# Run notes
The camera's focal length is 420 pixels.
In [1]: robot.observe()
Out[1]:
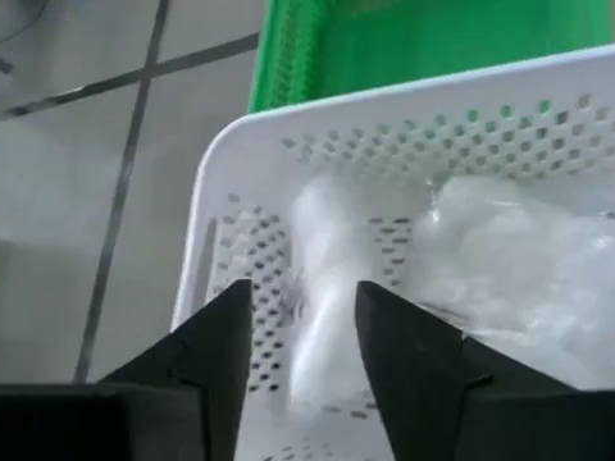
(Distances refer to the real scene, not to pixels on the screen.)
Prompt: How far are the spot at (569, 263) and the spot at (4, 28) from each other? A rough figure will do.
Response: 150 inches

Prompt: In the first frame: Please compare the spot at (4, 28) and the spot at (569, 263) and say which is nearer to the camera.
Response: the spot at (569, 263)

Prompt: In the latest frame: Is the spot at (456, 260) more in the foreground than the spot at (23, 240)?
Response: yep

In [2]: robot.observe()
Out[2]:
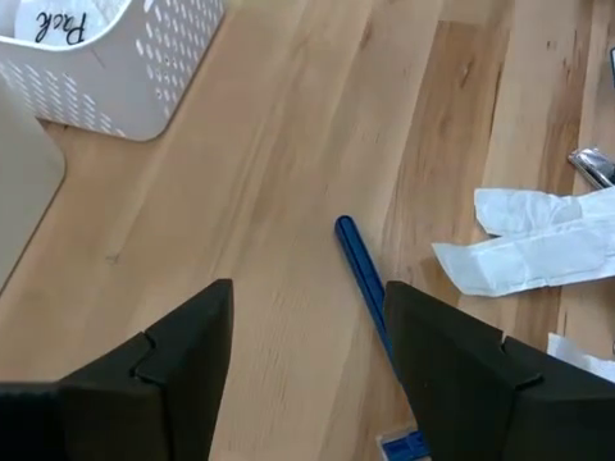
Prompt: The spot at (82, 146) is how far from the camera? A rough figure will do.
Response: 10 inches

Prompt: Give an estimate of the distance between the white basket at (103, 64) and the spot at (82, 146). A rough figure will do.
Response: 3 inches

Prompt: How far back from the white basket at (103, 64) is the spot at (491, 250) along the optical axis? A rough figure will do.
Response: 1 inch

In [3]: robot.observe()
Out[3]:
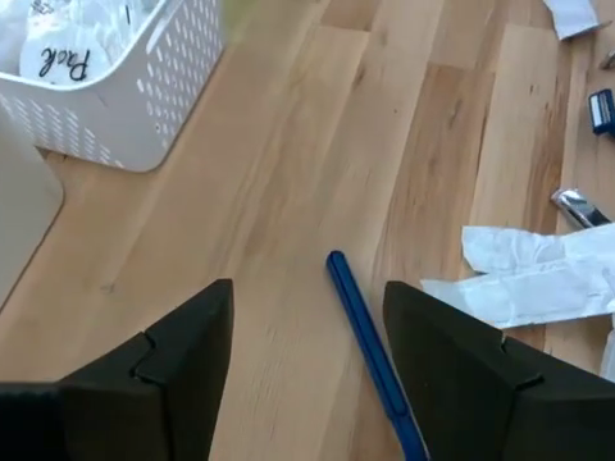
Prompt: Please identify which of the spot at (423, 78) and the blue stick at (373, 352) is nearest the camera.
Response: the blue stick at (373, 352)

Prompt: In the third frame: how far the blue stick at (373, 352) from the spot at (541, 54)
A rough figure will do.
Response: 9 inches

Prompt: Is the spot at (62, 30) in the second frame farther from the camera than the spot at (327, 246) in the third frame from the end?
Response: yep

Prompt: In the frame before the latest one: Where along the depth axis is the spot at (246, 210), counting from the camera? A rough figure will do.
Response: 9 inches

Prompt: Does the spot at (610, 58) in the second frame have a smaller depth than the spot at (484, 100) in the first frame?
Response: nope

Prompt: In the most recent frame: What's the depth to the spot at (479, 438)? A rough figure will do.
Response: 3 inches

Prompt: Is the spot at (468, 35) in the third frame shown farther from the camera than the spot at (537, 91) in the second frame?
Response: yep

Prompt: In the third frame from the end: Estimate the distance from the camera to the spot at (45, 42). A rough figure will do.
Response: 96 inches

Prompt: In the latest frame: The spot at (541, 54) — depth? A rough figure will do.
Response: 11 inches

